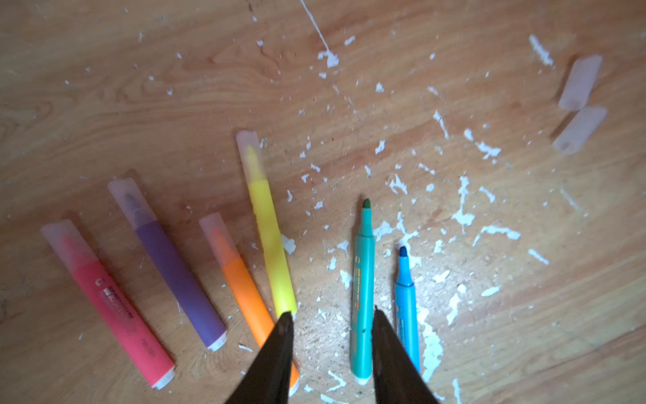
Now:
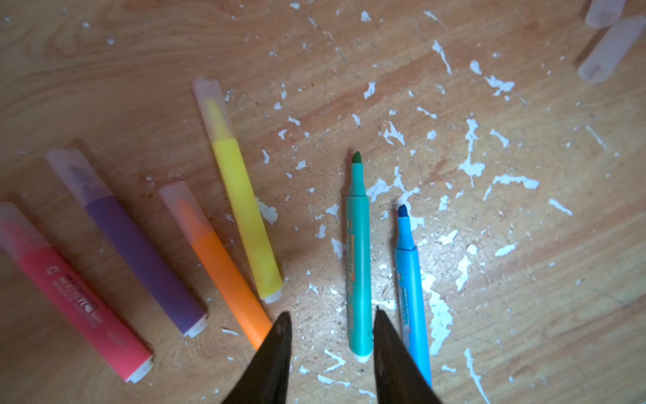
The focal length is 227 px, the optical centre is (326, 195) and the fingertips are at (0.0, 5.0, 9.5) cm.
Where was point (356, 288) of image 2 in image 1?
[360, 317]
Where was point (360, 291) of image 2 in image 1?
[363, 319]
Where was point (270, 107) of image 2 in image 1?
[296, 155]
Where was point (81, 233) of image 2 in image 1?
[125, 250]
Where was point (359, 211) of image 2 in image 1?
[367, 249]
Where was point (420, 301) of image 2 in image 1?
[415, 332]
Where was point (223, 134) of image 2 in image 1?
[258, 176]
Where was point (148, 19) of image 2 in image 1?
[203, 77]
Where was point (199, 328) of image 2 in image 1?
[221, 343]
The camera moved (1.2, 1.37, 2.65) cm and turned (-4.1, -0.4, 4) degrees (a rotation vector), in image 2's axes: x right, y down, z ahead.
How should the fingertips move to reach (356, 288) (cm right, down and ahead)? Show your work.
In image 1: (360, 317)
Lens distortion: small
Without the rotation = (360, 317) rotated by (4.1, 0.4, -4) degrees = (368, 294)
Parallax in x = 368 - 356 = 12 px
Pixels from centre = 368 - 326 = 42 px
Depth = (focal length * move right - pixels from centre * move ahead) / parallax = (227 * 1.2 - 42 * 2.65) / 12 = (272.4 - 111.3) / 12 = 161.1 / 12 = 13.4 cm
Right of the camera ≈ 1.8 cm
Down from the camera ≈ 5.2 cm
Offset = (right, down, depth) - fingertips = (1.8, 5.2, 13.4) - (0.0, 5.0, 9.5) = (1.8, 0.2, 3.9) cm
Is that point where the fingertips would close? no
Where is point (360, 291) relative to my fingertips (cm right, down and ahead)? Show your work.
In image 1: (363, 319)
Lens distortion: small
Without the rotation = (363, 319) rotated by (4.1, 0.4, -4) degrees = (371, 296)
Parallax in x = 371 - 360 = 11 px
Pixels from centre = 371 - 326 = 45 px
Depth = (focal length * move right - pixels from centre * move ahead) / parallax = (227 * 1.2 - 45 * 2.65) / 11 = (272.4 - 119.25) / 11 = 153.15 / 11 = 13.9 cm
Right of the camera ≈ 2.0 cm
Down from the camera ≈ 5.5 cm
Offset = (right, down, depth) - fingertips = (2.0, 5.5, 13.9) - (0.0, 5.0, 9.5) = (2.0, 0.5, 4.4) cm
Is that point where the fingertips would close? no
